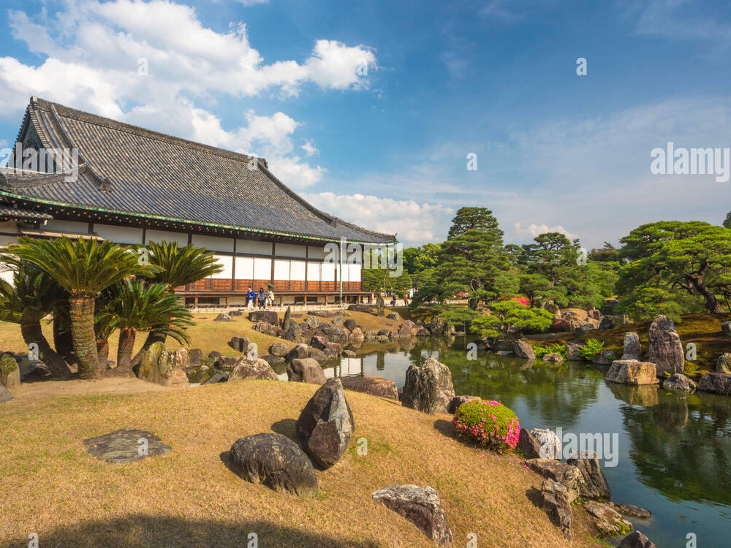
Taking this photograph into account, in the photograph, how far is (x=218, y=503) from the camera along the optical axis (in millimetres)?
5482

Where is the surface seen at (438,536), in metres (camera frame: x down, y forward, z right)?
(4.10, 6.04, 1.13)

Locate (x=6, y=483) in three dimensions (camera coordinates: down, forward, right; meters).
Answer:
(2.84, 5.25, -4.85)

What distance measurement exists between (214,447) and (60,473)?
2268mm

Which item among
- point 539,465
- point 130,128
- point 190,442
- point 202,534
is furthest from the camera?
point 130,128

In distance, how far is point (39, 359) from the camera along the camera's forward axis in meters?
12.9

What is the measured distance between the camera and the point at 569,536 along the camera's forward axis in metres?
6.91

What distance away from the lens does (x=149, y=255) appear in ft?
40.9

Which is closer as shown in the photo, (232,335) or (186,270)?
(186,270)

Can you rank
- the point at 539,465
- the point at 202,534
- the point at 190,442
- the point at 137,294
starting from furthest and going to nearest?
the point at 137,294, the point at 539,465, the point at 190,442, the point at 202,534

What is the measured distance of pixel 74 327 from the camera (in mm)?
9774

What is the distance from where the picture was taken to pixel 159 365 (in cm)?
1099

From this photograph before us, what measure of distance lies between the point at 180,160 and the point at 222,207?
762cm

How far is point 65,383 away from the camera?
9.95 m

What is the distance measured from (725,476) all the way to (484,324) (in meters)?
17.7

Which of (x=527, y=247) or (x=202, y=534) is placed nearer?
(x=202, y=534)

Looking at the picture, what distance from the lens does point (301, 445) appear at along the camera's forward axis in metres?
7.41

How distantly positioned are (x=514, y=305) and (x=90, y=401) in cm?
2460

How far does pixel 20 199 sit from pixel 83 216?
132 inches

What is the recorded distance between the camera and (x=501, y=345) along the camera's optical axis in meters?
27.1

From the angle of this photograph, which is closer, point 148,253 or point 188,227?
point 148,253

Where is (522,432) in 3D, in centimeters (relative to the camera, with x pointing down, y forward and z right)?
(399, 983, 391)

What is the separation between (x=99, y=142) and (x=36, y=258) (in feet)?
84.7
